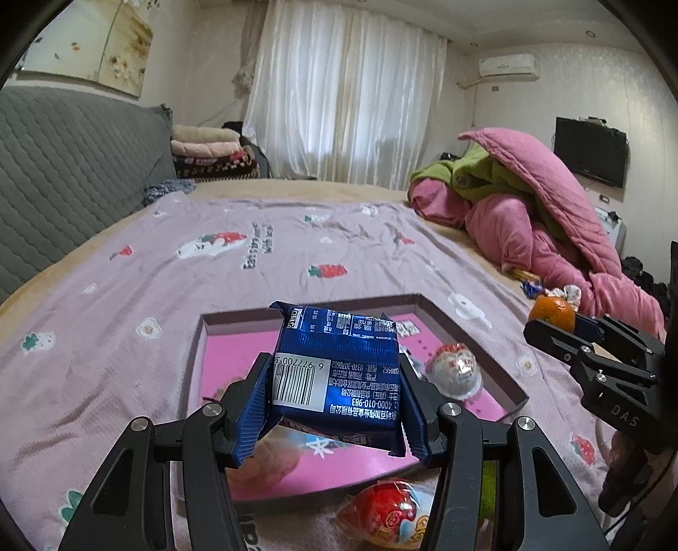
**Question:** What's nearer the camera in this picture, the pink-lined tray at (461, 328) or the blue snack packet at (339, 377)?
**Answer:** The blue snack packet

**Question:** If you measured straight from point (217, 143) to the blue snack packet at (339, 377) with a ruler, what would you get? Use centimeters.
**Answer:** 191.4 centimeters

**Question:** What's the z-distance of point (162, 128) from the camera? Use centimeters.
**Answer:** 112.3 centimeters

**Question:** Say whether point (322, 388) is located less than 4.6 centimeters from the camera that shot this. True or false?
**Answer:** False

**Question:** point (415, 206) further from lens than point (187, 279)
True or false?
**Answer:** True

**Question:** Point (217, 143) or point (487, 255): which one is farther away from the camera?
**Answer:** Point (217, 143)

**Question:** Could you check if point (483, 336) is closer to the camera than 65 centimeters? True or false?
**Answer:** True

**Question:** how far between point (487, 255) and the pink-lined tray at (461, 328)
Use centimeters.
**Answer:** 48.9 centimeters

